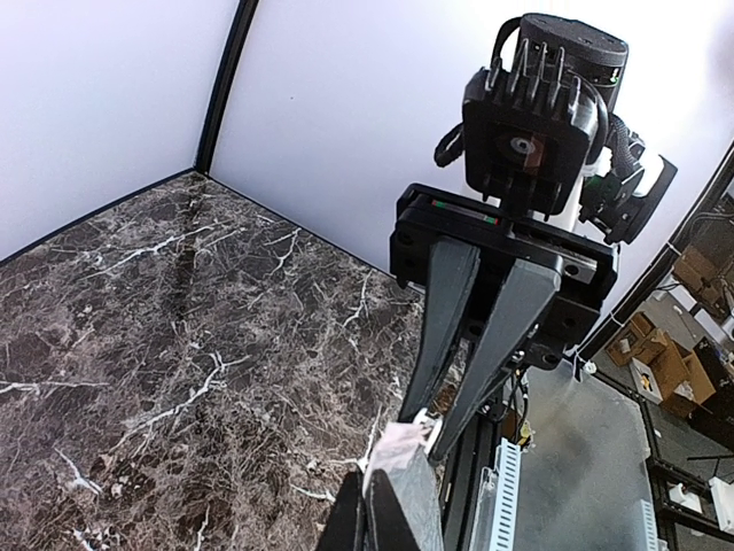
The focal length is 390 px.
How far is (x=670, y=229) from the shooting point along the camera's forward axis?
0.610 meters

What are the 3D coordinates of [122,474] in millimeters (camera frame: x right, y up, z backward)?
(-244, -204, -322)

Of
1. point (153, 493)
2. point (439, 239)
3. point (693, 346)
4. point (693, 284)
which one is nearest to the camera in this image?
point (439, 239)

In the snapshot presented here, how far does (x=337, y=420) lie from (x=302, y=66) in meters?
0.669

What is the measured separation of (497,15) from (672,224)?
0.525 metres

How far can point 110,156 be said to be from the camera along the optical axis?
1.953ft

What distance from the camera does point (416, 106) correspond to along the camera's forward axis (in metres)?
0.692

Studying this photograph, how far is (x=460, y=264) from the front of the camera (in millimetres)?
148

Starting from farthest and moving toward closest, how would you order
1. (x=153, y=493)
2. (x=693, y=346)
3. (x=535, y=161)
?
(x=693, y=346) > (x=153, y=493) > (x=535, y=161)

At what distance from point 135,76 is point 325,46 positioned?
369 millimetres

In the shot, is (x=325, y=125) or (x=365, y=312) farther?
(x=325, y=125)

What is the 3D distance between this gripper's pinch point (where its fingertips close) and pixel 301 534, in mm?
346

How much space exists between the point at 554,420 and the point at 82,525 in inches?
29.19

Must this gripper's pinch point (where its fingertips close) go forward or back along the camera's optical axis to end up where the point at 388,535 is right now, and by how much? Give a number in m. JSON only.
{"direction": "back", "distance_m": 0.030}

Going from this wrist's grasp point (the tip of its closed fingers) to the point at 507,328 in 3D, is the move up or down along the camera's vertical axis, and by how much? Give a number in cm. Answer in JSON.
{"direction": "up", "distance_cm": 3.5}

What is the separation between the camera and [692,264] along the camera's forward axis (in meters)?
0.603

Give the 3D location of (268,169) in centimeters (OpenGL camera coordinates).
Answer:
(-20.1, 24.5, -86.0)

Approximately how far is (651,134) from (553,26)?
24.36 inches

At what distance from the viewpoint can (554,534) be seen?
0.444 metres

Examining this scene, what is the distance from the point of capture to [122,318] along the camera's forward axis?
46.7cm

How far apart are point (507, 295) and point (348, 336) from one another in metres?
0.496

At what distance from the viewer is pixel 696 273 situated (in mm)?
604

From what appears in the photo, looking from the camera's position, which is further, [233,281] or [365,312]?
[365,312]

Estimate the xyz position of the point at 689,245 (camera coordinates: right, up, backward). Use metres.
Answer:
(0.668, 0.065, -0.593)

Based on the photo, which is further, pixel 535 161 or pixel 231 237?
pixel 231 237

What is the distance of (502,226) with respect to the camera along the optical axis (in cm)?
15.5

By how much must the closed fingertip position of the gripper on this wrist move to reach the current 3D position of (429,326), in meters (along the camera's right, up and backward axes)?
(0.024, 0.036, -0.049)
